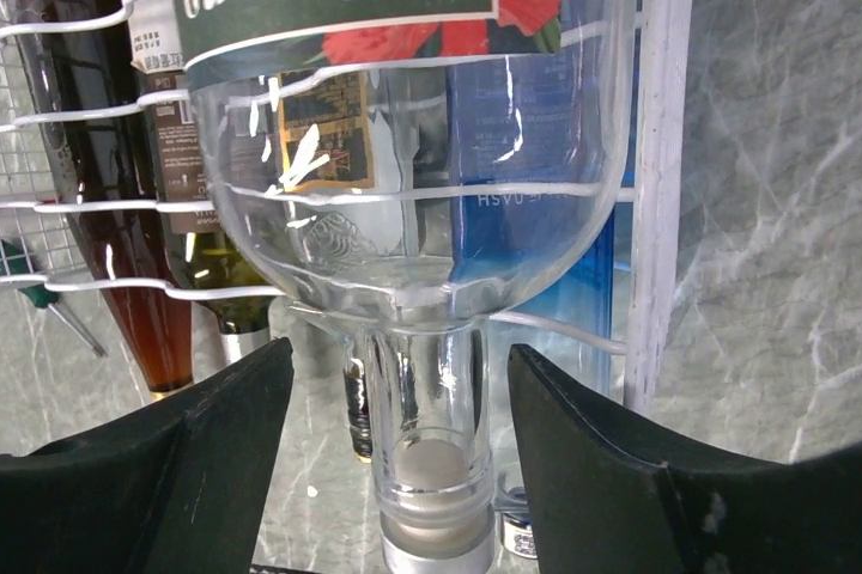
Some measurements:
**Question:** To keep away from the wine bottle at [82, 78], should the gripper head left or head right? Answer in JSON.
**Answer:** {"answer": "right"}

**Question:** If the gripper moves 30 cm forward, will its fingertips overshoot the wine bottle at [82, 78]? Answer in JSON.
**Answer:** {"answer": true}

